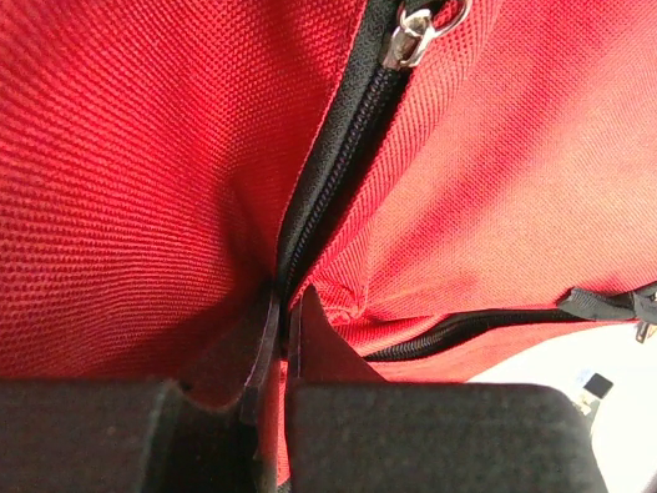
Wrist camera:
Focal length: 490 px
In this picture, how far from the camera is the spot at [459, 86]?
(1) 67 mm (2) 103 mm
2
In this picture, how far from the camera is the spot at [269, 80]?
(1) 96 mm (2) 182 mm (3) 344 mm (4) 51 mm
1
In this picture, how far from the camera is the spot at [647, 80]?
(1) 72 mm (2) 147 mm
2
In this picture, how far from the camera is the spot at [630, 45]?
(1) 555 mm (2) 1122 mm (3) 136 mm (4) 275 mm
3
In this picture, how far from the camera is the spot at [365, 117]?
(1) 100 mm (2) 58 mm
1
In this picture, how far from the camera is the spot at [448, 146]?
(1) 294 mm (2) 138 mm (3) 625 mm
2
